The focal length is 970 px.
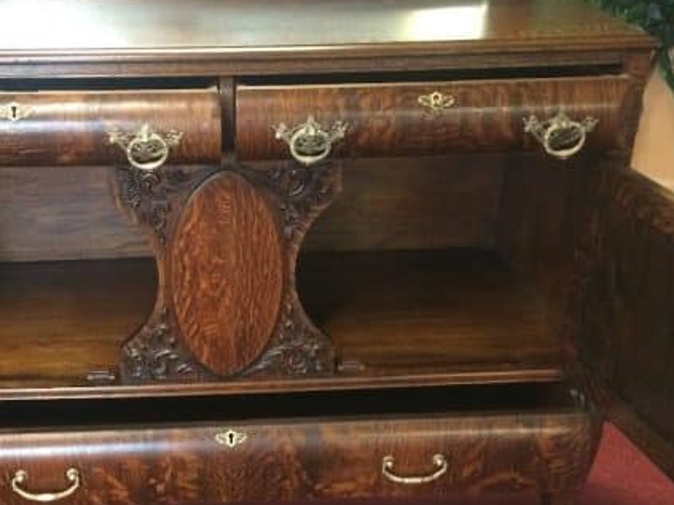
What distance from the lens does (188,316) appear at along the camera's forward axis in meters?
1.15

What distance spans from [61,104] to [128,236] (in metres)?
0.49

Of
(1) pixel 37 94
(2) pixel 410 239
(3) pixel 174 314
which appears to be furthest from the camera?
(2) pixel 410 239

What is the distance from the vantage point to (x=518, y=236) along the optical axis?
1.45 meters

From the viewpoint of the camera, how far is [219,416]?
128 centimetres

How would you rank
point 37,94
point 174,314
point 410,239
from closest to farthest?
1. point 37,94
2. point 174,314
3. point 410,239

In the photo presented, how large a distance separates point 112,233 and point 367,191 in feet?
1.29

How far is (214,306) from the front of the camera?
45.2 inches

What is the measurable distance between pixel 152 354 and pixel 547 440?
51cm

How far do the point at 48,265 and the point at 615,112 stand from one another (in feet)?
2.70

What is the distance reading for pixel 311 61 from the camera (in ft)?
3.37

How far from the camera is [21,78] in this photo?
995mm

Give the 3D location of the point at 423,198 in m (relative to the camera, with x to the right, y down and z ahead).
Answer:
(0.13, -0.08, 1.52)

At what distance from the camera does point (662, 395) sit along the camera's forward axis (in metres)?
1.09

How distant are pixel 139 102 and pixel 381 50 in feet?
0.85

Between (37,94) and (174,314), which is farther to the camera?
(174,314)

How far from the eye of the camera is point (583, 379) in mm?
1252

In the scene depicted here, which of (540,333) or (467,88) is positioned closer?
(467,88)

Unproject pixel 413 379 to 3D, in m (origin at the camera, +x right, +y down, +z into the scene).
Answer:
(0.10, 0.16, 1.23)

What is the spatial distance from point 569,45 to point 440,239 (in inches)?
20.2

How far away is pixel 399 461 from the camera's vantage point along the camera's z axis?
3.98ft

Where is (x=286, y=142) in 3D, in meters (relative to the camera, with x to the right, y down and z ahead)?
(-0.05, -0.12, 1.03)
